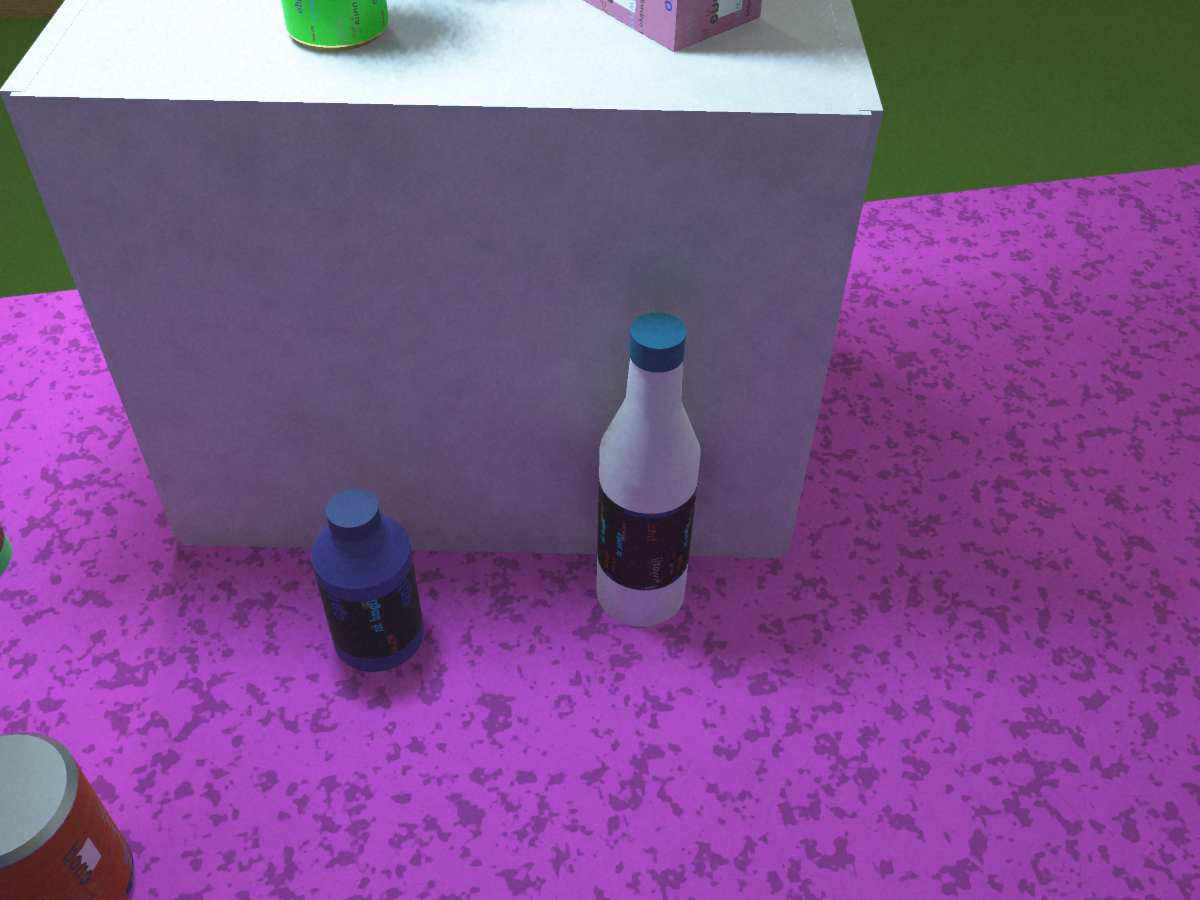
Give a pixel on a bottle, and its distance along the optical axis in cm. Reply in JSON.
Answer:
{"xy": [367, 583], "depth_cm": 67.8}

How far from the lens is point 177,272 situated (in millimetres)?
636

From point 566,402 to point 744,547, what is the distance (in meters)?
0.18

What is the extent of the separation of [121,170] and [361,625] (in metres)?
0.29

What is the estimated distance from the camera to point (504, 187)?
594 mm

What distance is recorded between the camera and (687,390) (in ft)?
2.28

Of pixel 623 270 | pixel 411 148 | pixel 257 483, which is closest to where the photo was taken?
pixel 411 148

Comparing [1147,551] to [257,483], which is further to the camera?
[1147,551]

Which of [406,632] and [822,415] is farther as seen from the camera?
[822,415]

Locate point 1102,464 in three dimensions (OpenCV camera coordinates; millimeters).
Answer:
(379, 11, 877)

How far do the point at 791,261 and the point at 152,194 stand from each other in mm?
337

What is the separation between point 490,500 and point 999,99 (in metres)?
2.51

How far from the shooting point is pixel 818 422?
0.90 metres

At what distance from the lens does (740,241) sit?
0.62m

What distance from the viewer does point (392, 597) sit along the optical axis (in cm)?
69.6

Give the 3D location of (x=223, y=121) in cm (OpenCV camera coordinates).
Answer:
(-18.4, -16.1, 56.9)

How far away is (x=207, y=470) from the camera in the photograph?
75.3cm

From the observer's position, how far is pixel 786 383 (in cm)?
69.0
